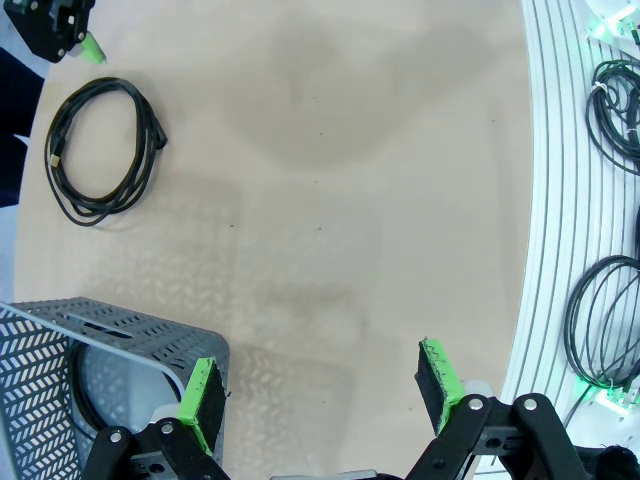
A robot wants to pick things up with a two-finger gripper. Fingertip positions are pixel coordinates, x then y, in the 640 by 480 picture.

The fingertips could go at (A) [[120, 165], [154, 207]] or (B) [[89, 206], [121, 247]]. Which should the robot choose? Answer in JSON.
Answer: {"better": "A", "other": "finger_hits_object"}

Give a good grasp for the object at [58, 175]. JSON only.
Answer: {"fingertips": [[133, 127], [158, 101]]}

